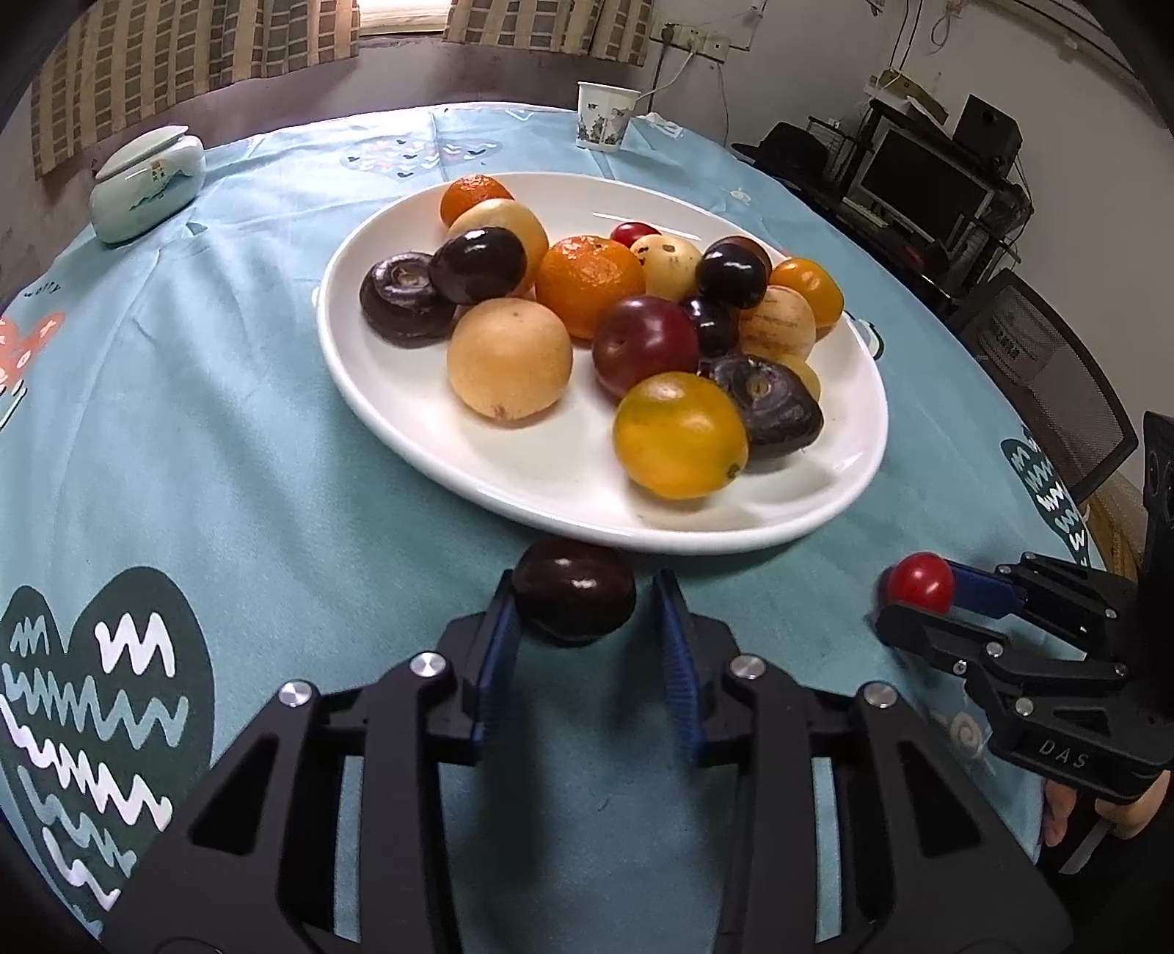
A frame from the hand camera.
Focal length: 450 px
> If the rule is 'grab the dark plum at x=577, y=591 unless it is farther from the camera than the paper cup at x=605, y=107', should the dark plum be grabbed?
Yes
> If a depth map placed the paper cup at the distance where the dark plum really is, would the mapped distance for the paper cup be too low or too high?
Too low
